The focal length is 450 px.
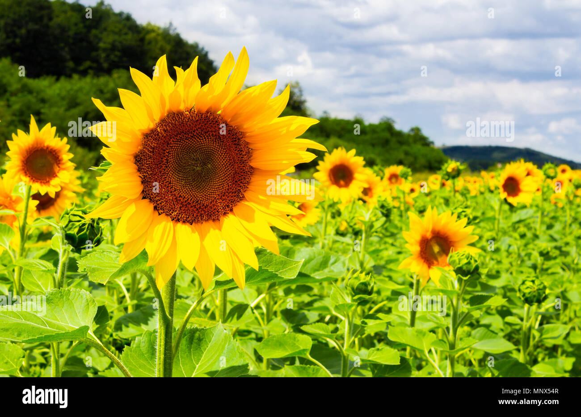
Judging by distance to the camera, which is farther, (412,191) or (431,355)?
(412,191)

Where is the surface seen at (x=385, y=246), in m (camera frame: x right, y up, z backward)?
(0.85, -0.34, -3.98)

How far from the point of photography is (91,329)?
140 centimetres

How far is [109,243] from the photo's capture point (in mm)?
3283

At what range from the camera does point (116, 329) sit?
2193 millimetres

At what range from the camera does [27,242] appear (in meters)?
3.03

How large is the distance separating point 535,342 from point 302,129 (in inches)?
94.1

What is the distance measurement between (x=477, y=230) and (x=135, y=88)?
22361 millimetres

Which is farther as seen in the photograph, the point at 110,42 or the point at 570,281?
the point at 110,42

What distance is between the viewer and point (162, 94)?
1282mm

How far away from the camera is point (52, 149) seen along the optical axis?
301 cm

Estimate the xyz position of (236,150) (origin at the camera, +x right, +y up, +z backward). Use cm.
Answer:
(-18, 20, -152)

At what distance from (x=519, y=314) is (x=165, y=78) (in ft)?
10.2

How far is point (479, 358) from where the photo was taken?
337 centimetres

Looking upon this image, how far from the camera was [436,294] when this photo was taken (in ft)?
9.04

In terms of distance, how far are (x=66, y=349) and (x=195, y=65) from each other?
1.84 m

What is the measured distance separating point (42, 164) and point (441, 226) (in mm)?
2651

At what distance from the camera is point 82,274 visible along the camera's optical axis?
2051 millimetres

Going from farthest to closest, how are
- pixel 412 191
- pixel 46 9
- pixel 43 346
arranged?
pixel 46 9
pixel 412 191
pixel 43 346

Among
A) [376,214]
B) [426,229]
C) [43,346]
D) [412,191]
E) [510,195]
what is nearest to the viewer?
[43,346]

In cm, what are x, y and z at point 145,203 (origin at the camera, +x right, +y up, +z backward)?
(-44, 1, -135)

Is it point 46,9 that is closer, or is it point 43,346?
point 43,346

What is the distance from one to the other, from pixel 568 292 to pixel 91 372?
11.6ft
